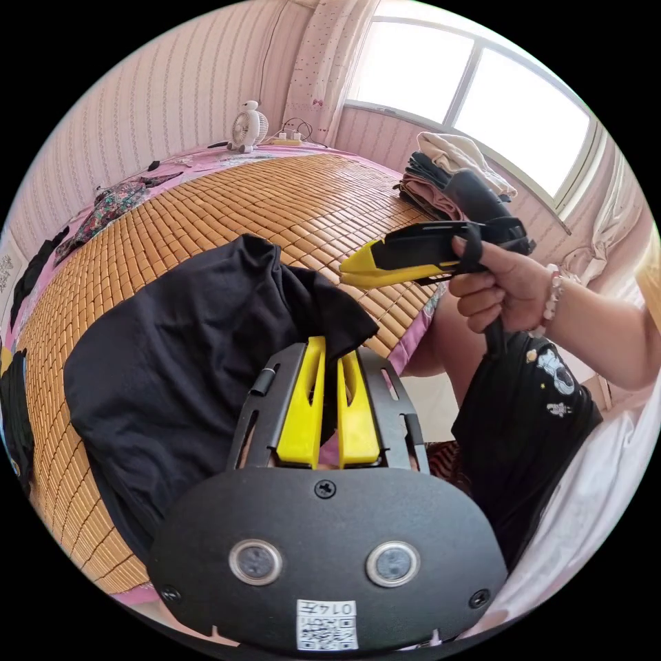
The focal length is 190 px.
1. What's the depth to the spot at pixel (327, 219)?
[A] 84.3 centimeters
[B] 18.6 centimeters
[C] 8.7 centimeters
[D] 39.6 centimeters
D
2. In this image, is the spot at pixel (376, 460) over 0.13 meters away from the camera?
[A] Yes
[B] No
B
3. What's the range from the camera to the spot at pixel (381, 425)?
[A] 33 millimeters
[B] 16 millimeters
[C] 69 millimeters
C
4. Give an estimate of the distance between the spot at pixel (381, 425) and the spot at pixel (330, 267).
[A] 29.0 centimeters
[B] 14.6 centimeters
A
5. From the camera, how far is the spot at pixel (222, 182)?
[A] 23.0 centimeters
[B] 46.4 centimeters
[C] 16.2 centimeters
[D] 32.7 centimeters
B
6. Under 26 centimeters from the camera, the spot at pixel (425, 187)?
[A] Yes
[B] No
B
